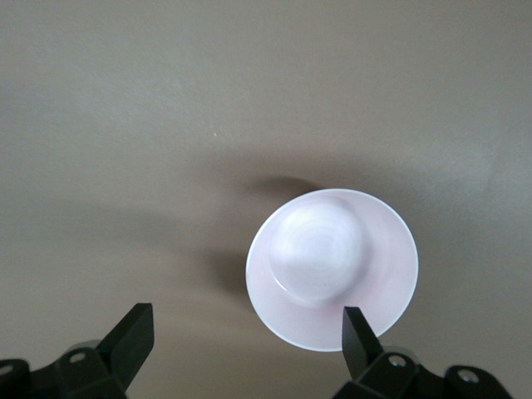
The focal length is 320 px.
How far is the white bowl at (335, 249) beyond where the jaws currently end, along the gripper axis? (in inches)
Something like 4.0 in.

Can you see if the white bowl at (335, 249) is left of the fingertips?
Nope.

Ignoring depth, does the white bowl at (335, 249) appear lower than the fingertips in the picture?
Nope.

